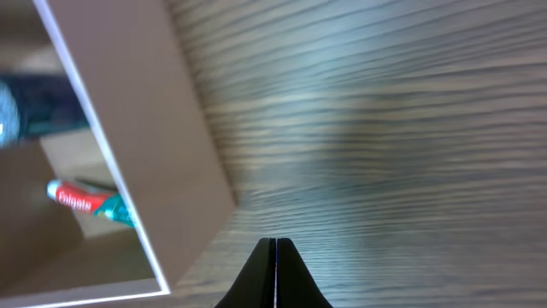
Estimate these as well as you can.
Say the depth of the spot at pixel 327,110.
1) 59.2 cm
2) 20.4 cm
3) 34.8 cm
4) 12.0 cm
2

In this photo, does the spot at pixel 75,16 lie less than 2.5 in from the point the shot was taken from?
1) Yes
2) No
2

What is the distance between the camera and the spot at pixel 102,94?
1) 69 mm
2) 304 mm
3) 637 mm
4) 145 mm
4

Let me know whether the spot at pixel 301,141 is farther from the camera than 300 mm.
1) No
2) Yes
1

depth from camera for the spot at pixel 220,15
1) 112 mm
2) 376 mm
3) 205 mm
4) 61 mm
3

